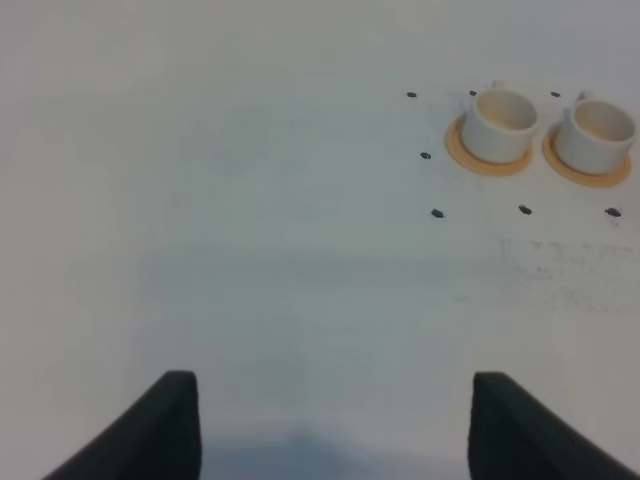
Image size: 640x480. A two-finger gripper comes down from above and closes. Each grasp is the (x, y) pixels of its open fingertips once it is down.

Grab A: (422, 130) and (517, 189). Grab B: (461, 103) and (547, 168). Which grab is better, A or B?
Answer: B

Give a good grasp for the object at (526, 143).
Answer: [[449, 122], [543, 152]]

